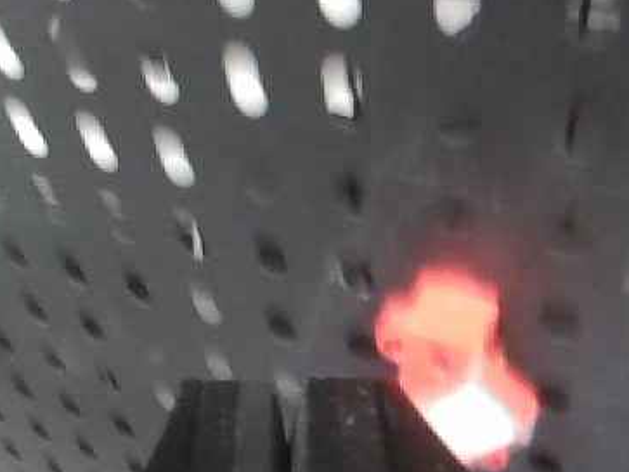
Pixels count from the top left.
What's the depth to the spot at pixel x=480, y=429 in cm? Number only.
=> 14.7
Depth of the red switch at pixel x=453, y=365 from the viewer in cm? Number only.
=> 14.4
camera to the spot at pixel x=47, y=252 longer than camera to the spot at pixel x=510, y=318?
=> yes
